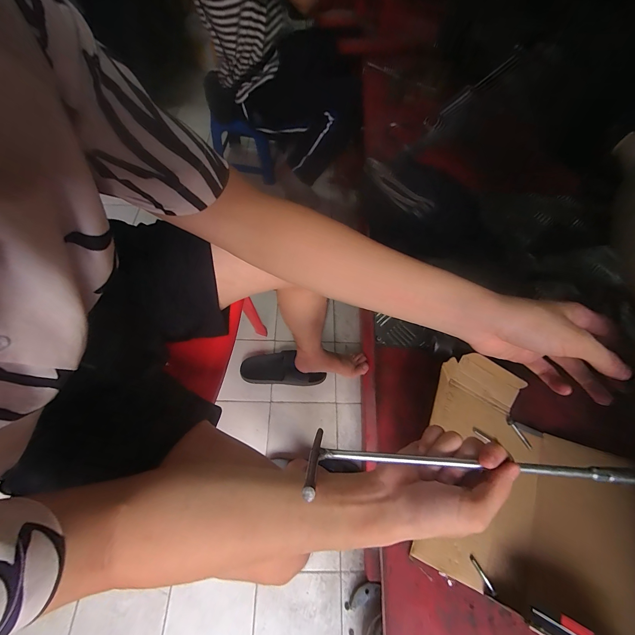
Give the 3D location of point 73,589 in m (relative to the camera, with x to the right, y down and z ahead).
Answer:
(-0.178, 0.199, 0.212)

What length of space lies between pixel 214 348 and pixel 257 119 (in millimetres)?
844

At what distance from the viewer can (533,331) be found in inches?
9.58

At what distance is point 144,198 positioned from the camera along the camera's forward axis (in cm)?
24.7

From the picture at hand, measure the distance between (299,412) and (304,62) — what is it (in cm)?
102.6

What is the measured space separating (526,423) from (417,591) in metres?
0.26

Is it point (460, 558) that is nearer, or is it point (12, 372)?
point (12, 372)

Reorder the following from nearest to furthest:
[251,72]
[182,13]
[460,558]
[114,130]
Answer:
[114,130], [460,558], [251,72], [182,13]

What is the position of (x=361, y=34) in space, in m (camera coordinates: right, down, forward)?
(0.130, -0.832, 0.853)

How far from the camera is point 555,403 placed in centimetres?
40.9

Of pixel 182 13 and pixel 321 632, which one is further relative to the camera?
pixel 182 13

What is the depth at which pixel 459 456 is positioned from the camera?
0.25 meters

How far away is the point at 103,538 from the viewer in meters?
0.23

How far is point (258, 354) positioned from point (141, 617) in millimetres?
637

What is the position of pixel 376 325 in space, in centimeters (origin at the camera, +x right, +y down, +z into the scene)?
(9.8, 1.3, 48.1)

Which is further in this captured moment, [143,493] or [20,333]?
[143,493]

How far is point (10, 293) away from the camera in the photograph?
0.676 ft

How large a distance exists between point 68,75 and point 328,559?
0.92 m

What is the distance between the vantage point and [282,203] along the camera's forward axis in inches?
11.66

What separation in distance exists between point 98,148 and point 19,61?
54 mm

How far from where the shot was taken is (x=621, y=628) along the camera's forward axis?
279 millimetres

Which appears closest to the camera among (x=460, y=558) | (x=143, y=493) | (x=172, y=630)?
(x=143, y=493)

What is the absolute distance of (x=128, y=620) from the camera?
2.060ft
